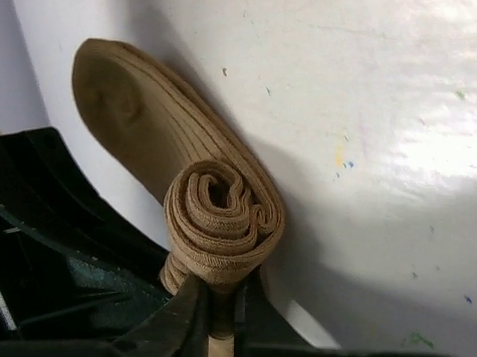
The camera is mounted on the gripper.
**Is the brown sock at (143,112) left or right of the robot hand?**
Left.

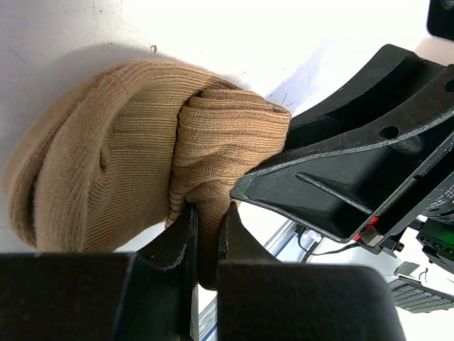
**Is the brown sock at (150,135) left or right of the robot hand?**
Left.

